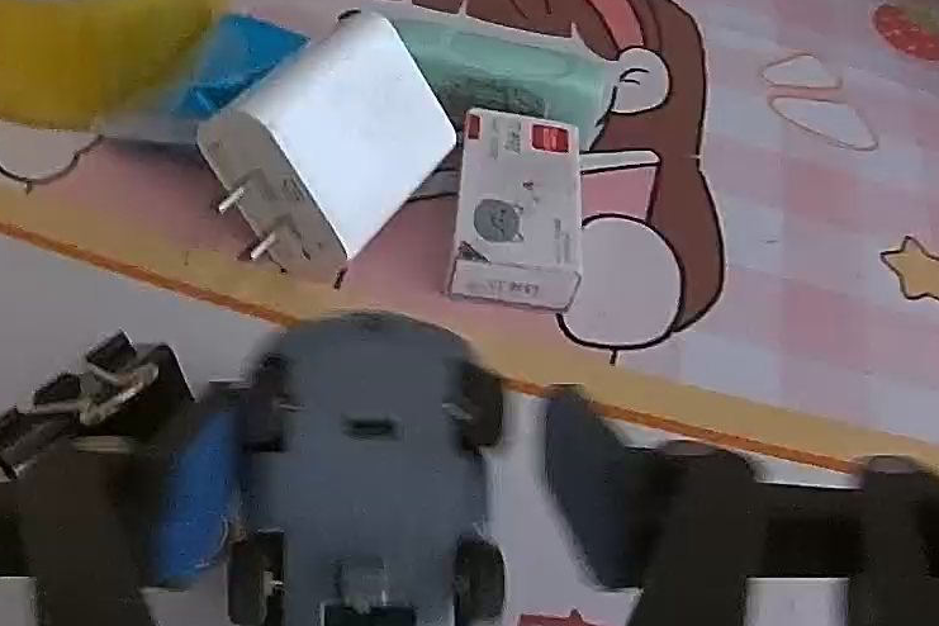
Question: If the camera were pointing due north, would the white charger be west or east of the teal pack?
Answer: West

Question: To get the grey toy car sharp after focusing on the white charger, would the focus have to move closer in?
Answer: Yes

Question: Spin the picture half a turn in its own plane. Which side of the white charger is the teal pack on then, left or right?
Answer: Left

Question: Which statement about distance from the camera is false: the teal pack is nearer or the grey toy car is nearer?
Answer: The teal pack is nearer

